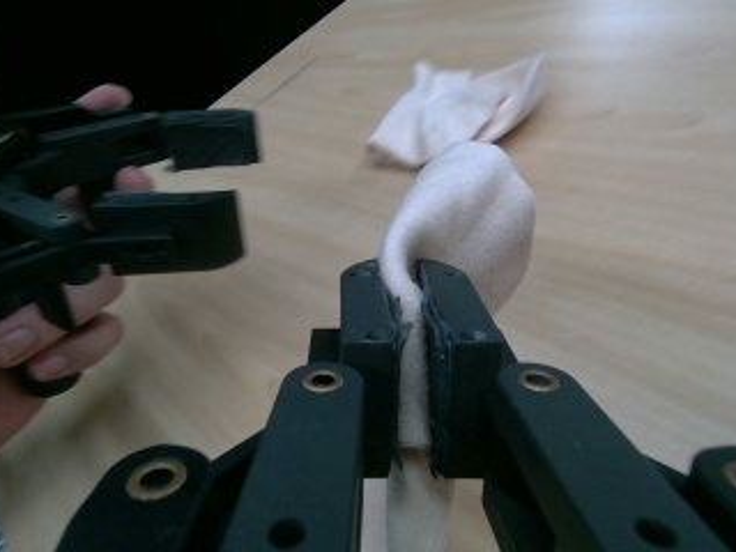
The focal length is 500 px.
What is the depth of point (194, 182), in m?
0.40
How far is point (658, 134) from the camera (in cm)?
24.7
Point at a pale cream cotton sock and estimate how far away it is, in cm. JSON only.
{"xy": [461, 224], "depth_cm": 11.5}
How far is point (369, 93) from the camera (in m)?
0.39
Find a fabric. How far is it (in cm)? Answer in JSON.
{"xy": [456, 106], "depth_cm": 30.0}
